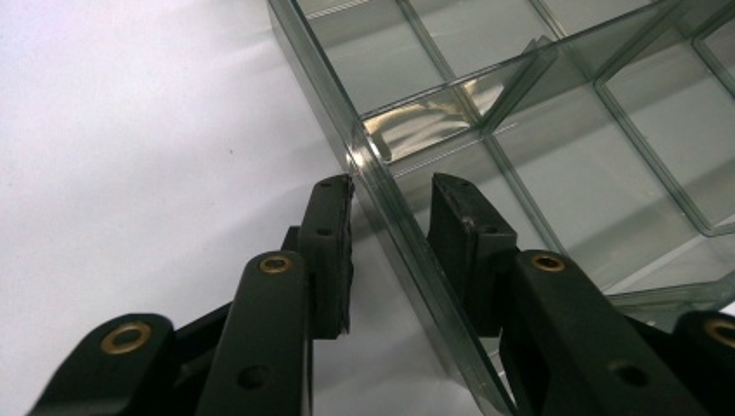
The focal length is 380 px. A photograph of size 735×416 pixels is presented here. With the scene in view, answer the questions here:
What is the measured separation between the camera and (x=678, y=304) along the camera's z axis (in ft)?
0.225

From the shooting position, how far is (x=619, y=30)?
0.325ft

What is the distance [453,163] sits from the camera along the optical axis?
0.120 meters

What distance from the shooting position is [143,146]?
0.373 ft

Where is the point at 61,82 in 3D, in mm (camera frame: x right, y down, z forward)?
(-96, -40, 117)

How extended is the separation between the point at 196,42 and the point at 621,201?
0.151 m

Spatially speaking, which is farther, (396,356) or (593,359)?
(396,356)

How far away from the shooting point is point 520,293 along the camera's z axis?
65 millimetres

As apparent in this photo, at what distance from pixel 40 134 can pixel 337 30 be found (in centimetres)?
9.8

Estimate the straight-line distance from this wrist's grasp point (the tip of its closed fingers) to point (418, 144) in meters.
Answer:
0.022

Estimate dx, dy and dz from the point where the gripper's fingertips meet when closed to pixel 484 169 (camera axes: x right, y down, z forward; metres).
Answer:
(0.028, -0.014, 0.009)

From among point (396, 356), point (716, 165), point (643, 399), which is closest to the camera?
point (643, 399)

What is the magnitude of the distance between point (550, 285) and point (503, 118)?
72 mm

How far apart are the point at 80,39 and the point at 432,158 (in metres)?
0.121

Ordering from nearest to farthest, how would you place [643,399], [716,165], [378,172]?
[643,399]
[378,172]
[716,165]

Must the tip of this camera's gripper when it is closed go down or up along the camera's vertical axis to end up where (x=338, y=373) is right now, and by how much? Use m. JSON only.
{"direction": "down", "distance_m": 0.042}

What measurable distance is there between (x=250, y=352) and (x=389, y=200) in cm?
3.4

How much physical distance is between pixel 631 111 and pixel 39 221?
192 mm

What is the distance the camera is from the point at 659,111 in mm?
134

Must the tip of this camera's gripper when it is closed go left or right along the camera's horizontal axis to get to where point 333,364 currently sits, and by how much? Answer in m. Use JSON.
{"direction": "left", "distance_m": 0.019}

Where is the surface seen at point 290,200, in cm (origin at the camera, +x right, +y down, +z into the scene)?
(-2.3, -0.2, 11.3)

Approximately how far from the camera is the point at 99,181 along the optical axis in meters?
0.109

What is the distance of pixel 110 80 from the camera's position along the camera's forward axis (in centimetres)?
11.9

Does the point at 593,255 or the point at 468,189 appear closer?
the point at 468,189

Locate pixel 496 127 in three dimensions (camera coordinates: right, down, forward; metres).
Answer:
(0.042, -0.026, 0.123)

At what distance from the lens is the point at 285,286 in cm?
6.1

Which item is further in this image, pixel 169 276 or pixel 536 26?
pixel 536 26
